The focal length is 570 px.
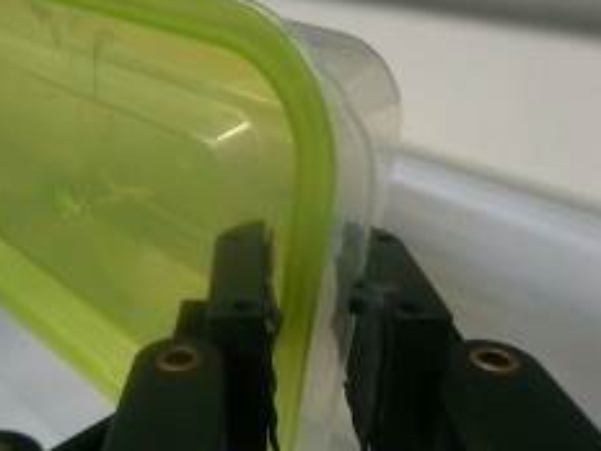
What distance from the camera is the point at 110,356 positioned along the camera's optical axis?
0.163 meters

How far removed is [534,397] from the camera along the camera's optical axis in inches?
2.58

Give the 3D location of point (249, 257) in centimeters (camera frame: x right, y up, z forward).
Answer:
(-0.8, -0.5, 9.2)

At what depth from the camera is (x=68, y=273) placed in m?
0.174

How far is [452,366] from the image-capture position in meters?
0.071

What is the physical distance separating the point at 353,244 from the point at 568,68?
19.9 cm

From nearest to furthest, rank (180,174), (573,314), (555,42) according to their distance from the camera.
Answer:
(180,174), (573,314), (555,42)

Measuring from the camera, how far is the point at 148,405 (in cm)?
6.0

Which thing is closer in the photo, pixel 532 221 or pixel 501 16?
pixel 532 221

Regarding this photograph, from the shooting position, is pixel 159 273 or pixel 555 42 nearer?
pixel 159 273

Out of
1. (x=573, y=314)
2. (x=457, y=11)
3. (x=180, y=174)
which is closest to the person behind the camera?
(x=180, y=174)

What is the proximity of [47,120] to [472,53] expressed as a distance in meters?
0.191

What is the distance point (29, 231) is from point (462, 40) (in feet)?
0.682

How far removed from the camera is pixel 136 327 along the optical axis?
6.53 inches

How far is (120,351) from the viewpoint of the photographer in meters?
0.164

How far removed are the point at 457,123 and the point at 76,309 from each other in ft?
0.556

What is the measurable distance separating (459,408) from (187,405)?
0.032m

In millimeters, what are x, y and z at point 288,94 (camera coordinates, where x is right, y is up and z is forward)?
(-2, 20, 86)

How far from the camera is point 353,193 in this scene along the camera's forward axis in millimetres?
89

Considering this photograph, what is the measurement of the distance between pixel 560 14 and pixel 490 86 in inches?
2.03

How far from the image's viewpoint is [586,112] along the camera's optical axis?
0.232 metres

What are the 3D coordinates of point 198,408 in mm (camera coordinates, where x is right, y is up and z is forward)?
(-11, -20, 60)

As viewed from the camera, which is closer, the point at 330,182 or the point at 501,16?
the point at 330,182
